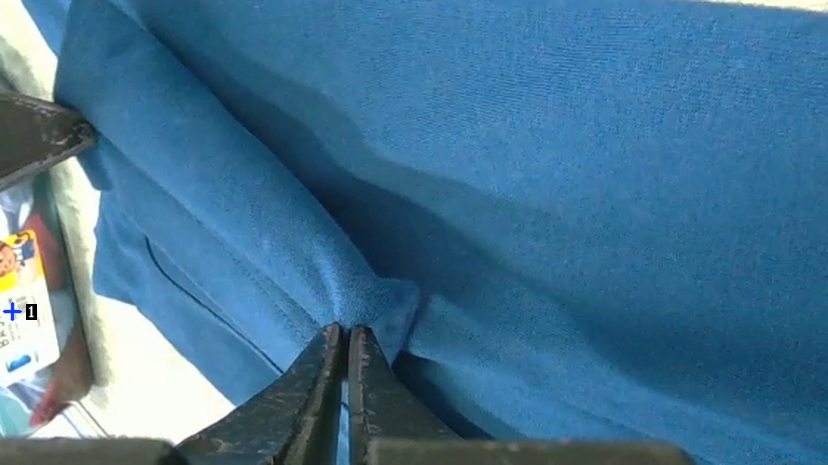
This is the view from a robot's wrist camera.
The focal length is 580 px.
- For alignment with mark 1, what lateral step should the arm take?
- Left 25.7 cm
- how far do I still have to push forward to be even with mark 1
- 16.1 cm
